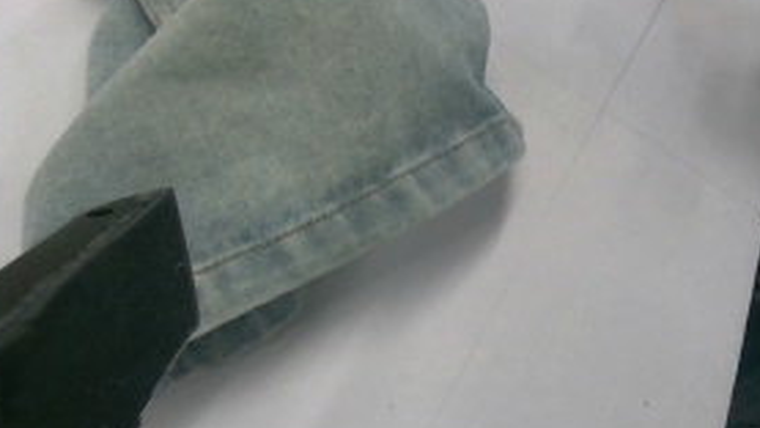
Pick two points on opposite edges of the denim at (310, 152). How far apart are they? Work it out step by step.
Real size ≈ 15.2 cm
Edges: (50, 152), (519, 152)
Apparent size = 519 − 50 = 469 px
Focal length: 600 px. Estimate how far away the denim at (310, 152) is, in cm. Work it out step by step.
Distance from the camera = focal length × real size ÷ apparent size = 600 × 15.2 ÷ 469 = 19.4 cm
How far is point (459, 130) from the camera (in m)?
0.212
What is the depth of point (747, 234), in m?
0.314
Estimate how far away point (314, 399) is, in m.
0.200
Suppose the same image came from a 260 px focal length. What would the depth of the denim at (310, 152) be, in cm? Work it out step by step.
Distance from the camera = focal length × real size ÷ apparent size = 260 × 15.2 ÷ 469 = 8.4 cm
